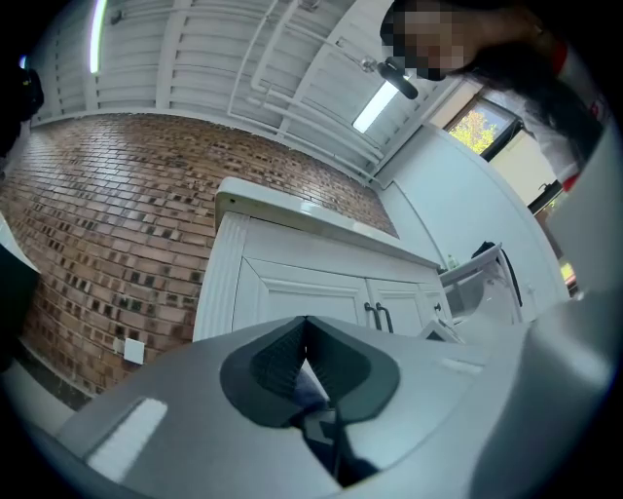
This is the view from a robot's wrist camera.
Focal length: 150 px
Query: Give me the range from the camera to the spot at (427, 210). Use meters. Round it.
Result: 1.5
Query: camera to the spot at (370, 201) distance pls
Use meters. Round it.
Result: 2.0
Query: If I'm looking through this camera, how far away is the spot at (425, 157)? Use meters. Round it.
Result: 1.5
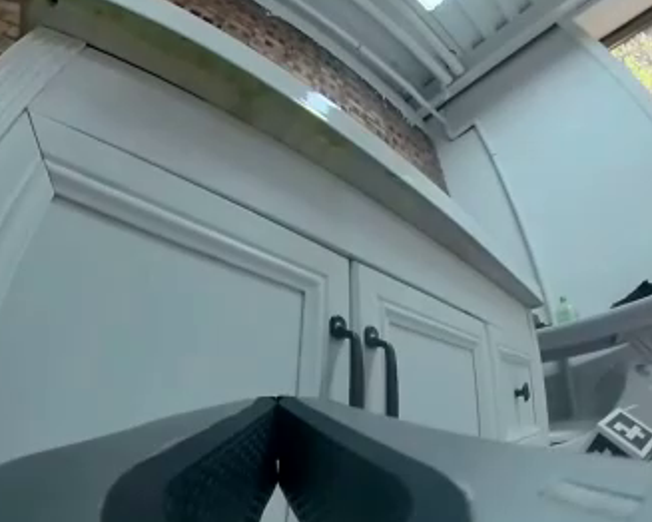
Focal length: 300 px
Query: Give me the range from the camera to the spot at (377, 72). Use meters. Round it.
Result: 2.0
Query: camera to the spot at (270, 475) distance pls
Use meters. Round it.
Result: 0.1
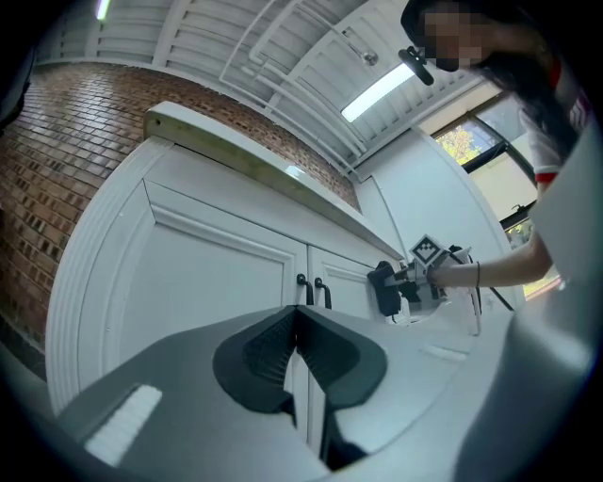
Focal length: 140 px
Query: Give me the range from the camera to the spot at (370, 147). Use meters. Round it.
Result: 2.0
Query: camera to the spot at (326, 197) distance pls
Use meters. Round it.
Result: 0.3
